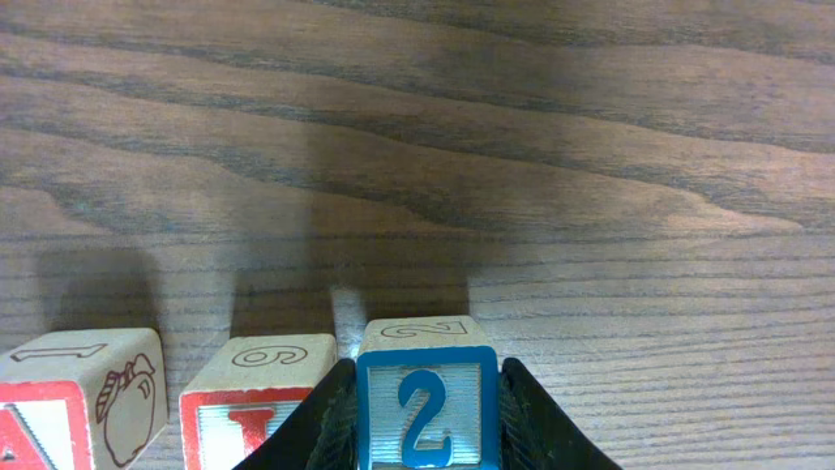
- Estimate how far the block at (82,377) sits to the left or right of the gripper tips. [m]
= 0.070 to the left
